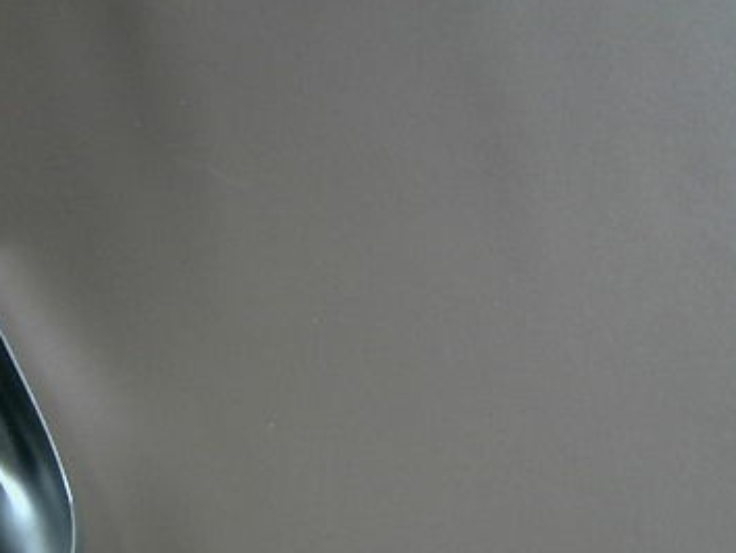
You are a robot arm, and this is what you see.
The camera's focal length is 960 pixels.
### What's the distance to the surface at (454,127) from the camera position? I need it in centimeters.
33.5

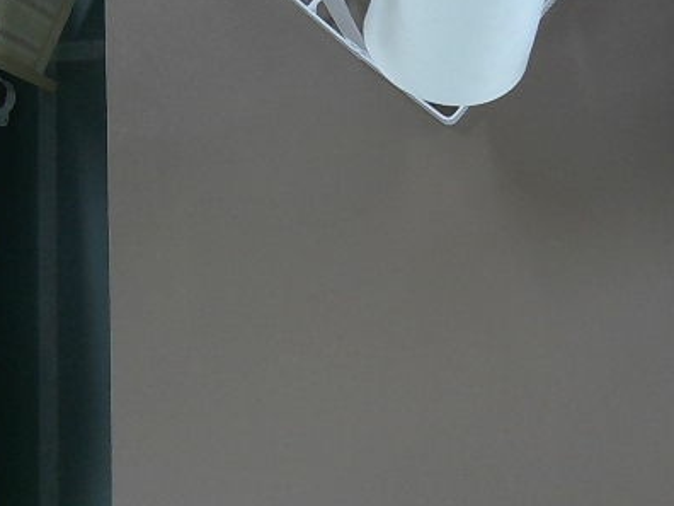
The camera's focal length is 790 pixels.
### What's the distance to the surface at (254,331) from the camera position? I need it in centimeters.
48.2

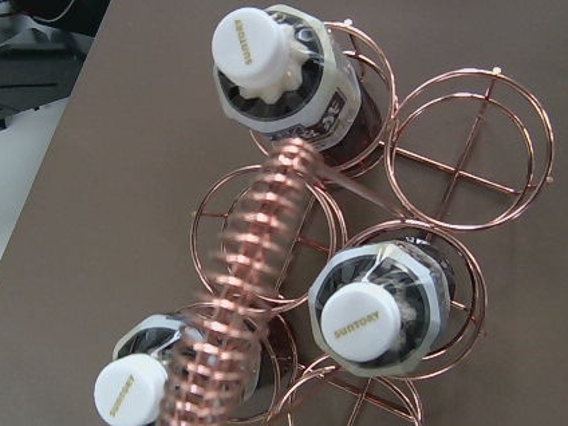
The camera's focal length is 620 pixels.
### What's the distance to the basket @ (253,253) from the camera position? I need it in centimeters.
30.9

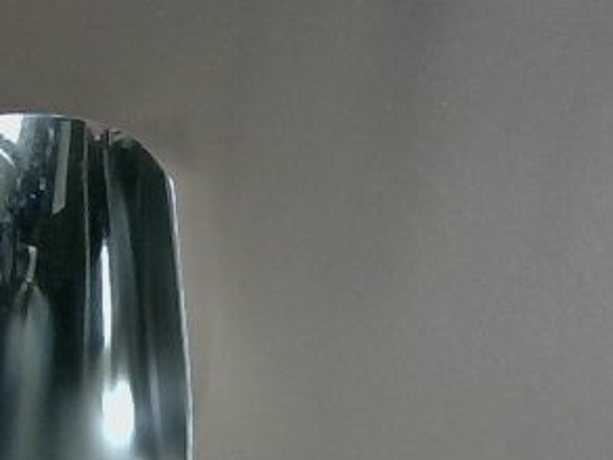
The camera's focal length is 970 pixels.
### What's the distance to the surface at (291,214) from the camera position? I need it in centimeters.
29.3

